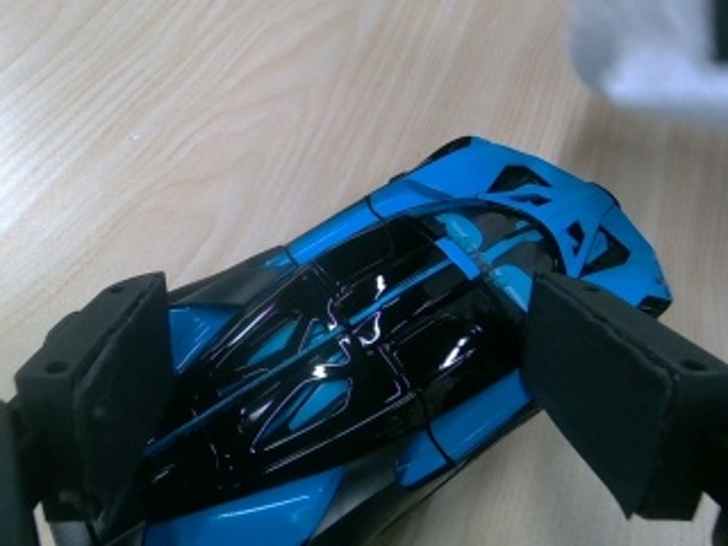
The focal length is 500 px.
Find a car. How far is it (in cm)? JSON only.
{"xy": [344, 342], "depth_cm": 8.6}
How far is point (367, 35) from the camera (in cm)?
20.7
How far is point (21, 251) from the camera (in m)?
0.153
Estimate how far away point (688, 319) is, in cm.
13.4
